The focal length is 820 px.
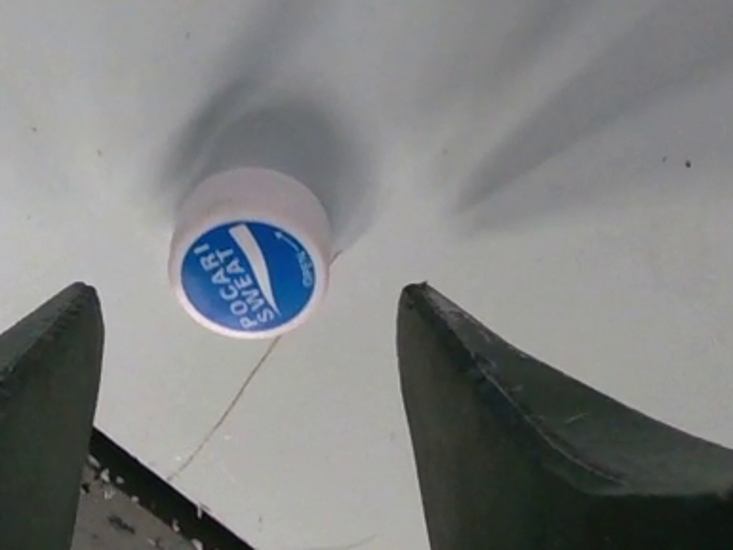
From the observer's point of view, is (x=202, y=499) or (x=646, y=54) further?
(x=202, y=499)

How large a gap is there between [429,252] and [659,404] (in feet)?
0.215

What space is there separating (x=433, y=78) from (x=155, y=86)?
49mm

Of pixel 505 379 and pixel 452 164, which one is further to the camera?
pixel 452 164

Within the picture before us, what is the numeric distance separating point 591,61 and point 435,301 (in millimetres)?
51

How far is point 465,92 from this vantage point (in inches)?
5.78

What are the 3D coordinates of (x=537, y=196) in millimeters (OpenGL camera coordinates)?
(32, 15, -160)

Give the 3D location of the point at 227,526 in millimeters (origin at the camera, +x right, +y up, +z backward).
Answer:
(-35, -62, -207)

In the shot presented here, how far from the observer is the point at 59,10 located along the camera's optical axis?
13.2 cm

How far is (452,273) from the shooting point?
0.168 meters

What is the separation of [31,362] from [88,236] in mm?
60

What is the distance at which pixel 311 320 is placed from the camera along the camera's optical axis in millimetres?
173

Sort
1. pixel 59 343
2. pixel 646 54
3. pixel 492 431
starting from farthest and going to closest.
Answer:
pixel 646 54, pixel 59 343, pixel 492 431

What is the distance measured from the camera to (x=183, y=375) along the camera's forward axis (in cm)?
17.9

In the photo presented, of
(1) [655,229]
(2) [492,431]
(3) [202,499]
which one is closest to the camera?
(2) [492,431]

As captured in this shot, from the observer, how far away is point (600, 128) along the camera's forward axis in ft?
0.501

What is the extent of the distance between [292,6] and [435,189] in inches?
1.74

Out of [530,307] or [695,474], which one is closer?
[695,474]

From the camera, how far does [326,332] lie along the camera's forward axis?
0.572ft

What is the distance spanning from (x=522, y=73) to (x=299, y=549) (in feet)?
0.431

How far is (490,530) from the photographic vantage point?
95 mm

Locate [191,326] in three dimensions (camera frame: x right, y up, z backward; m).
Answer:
(-0.037, -0.011, -0.172)

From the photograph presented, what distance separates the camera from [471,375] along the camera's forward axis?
10.2 cm
